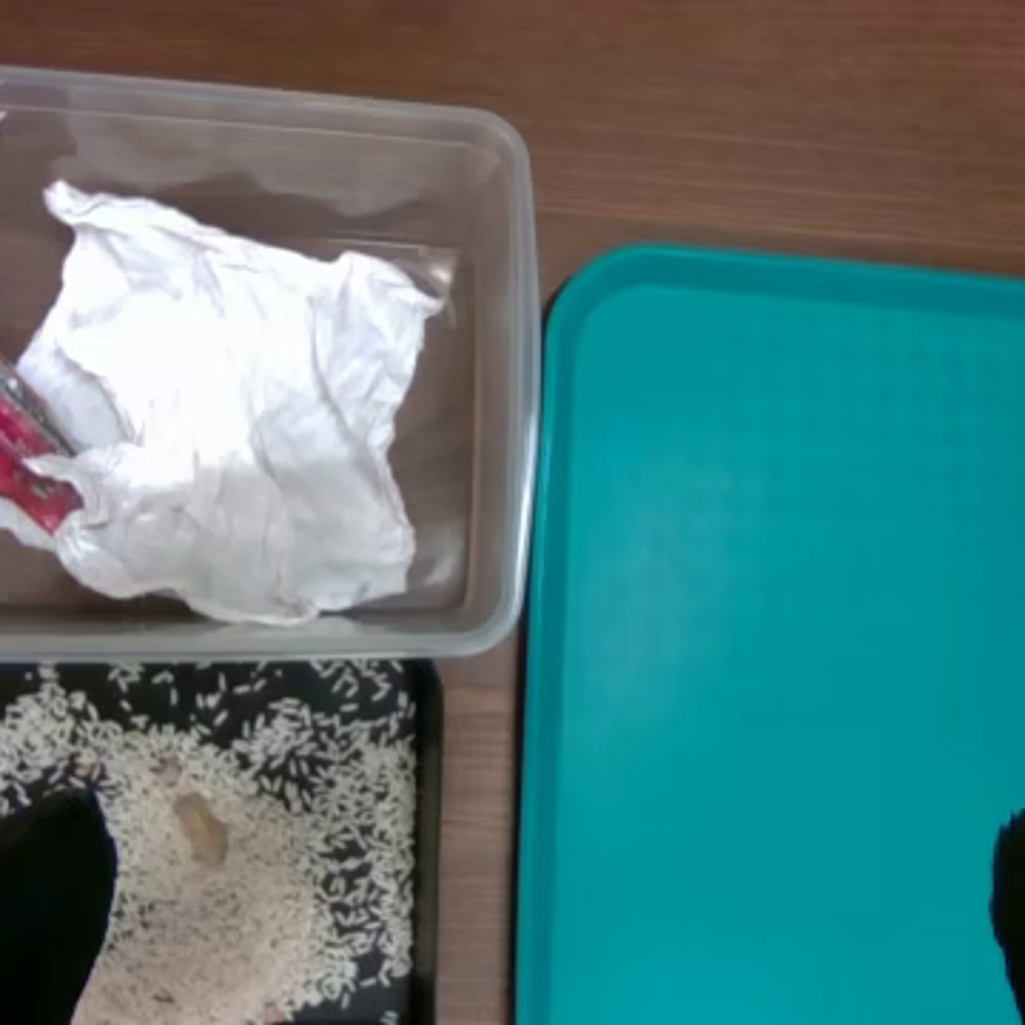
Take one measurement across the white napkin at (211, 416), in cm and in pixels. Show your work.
Real size ≈ 14.8 cm
Edge pixels: (21, 375), (386, 454)
Apparent size = √((386 − 21)² + (454 − 375)²) = 373 px
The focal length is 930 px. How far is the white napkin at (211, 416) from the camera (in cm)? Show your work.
Depth = focal length × real size / apparent size = 930 × 14.8 / 373 = 36.9 cm
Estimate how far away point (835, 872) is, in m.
0.41
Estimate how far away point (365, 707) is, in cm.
38.3
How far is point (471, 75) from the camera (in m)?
0.42
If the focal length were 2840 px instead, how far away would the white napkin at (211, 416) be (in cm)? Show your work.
Depth = focal length × real size / apparent size = 2840 × 14.8 / 373 = 112.7 cm
